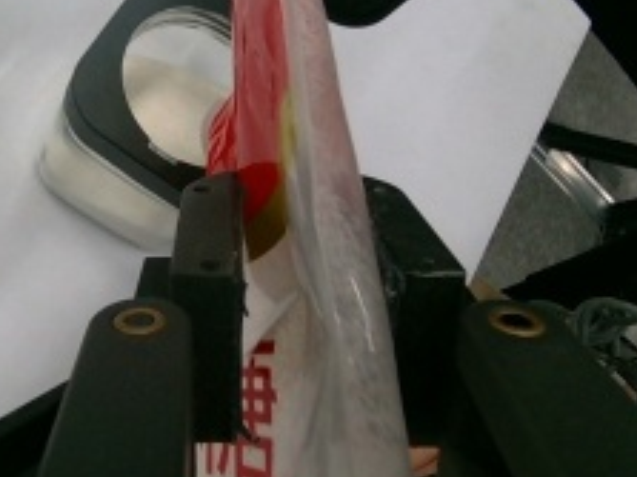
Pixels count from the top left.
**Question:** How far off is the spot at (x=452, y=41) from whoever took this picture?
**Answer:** Approximately 15.0 inches

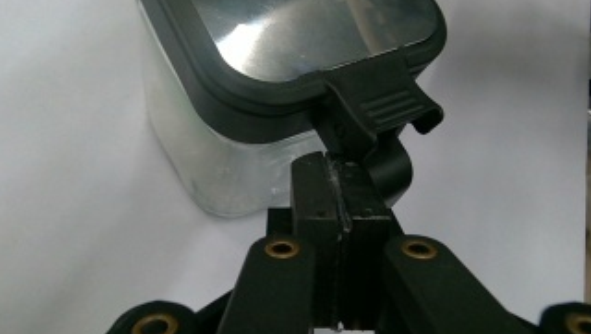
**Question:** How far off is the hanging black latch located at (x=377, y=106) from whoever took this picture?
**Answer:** Approximately 3.5 inches

